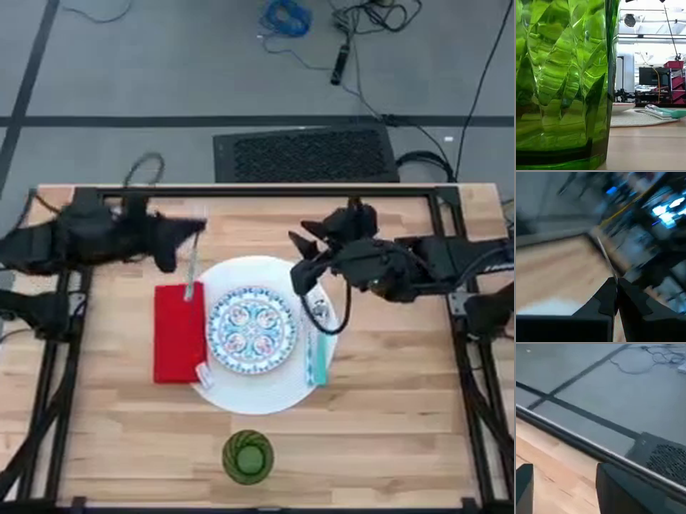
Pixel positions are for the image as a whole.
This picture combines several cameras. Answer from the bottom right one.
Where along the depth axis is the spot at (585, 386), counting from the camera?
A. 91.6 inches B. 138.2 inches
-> A. 91.6 inches
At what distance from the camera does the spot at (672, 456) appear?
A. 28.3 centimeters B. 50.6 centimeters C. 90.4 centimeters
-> C. 90.4 centimeters
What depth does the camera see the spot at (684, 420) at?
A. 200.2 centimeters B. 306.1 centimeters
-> A. 200.2 centimeters
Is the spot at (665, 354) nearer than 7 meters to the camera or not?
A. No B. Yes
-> B. Yes
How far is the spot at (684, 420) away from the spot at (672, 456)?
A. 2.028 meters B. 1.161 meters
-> B. 1.161 meters
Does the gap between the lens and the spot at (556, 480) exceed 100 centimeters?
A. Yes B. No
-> B. No
